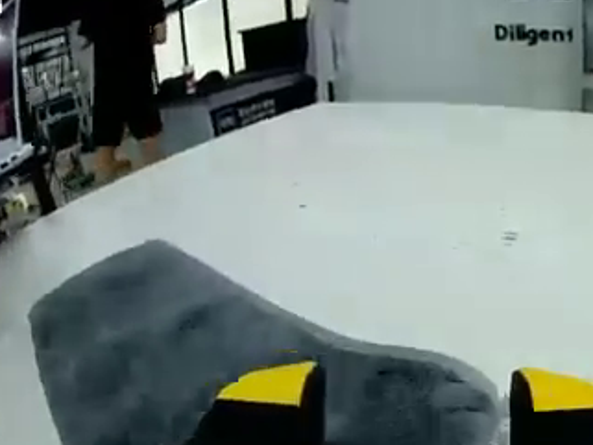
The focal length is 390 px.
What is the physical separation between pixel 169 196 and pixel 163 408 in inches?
16.97

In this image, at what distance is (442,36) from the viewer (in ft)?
7.394

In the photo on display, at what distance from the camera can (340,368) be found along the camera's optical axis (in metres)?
0.199

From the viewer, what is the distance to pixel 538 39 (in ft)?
6.133

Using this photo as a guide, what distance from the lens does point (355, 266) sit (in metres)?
0.322

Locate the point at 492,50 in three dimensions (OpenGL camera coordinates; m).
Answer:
(1.205, 1.115, -2.099)

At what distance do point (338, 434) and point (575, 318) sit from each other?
0.171 m

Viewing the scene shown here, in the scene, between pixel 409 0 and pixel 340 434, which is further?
pixel 409 0

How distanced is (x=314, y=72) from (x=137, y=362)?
251.2 cm

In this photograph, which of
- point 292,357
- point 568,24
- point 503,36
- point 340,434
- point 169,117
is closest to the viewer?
point 340,434

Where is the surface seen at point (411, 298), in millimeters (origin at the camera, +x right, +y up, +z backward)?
(80, -55, -269)

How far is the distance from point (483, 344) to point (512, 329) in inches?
0.93

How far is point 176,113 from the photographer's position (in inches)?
93.36

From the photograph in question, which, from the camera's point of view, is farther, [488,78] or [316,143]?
[488,78]

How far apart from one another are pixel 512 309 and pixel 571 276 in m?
0.064

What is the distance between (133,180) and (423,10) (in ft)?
7.593

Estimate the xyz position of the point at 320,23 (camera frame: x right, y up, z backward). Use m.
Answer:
(0.096, 1.304, -2.350)

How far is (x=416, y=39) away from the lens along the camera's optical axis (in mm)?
2360

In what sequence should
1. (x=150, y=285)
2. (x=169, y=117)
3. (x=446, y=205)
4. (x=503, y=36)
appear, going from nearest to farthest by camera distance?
(x=150, y=285), (x=446, y=205), (x=503, y=36), (x=169, y=117)

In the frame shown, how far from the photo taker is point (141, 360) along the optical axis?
0.232m

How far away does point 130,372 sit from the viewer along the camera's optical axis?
22.3 cm

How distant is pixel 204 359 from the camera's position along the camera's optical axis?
226mm

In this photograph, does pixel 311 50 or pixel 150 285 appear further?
pixel 311 50
